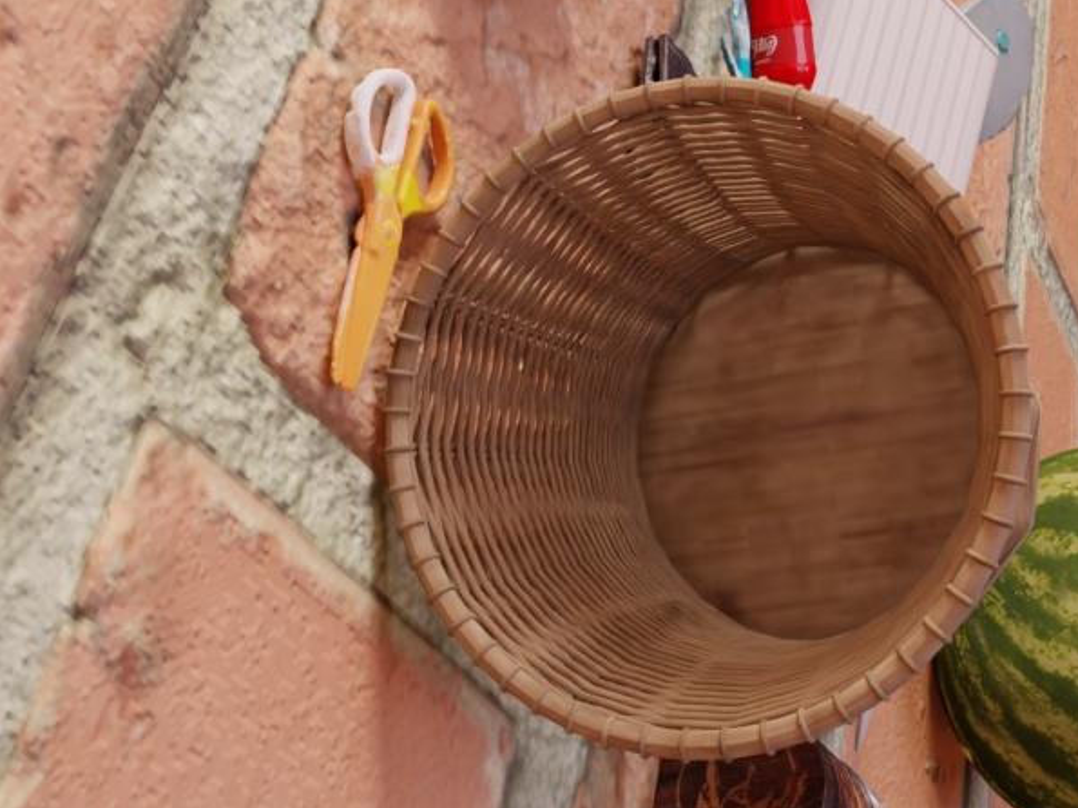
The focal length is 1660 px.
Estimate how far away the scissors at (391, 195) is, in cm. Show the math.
Edges: (375, 70), (354, 388)
Real size across the line of sight ≈ 11.4 cm
Size in the image = √((375 - 354)² + (388 - 70)²) = 319 px
Depth = focal length × real size / size in the image = 1660 × 11.4 / 319 = 59.3 cm
